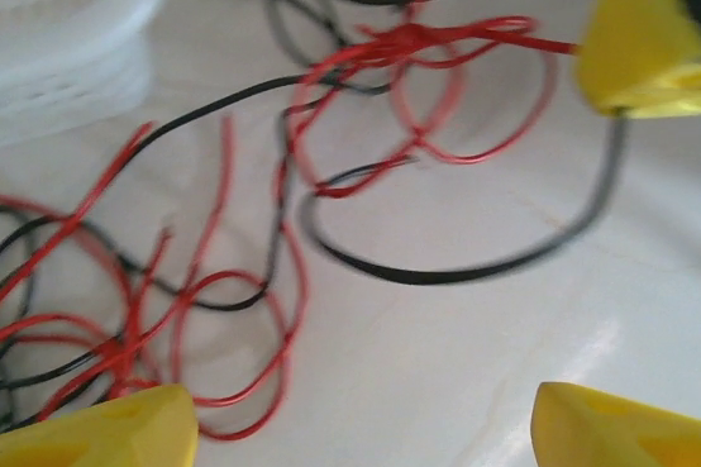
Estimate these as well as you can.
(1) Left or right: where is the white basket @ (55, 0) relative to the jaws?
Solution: Left.
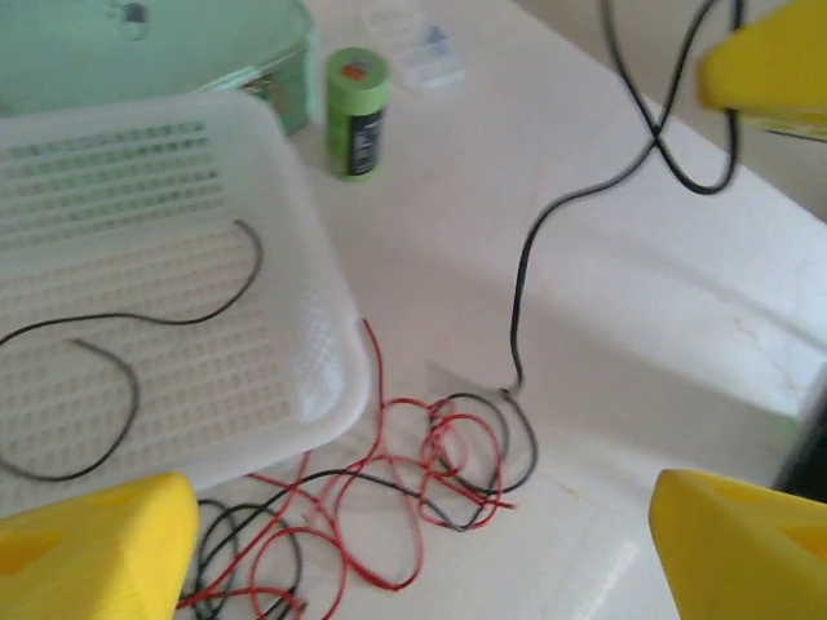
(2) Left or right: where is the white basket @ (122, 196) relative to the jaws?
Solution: Left.
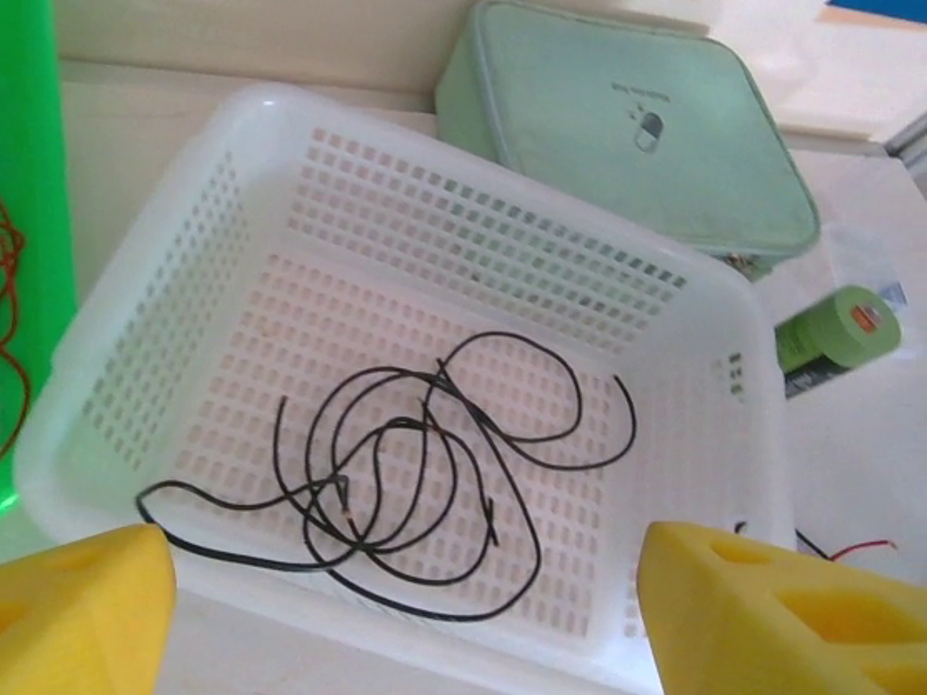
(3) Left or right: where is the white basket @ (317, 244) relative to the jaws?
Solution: Left.
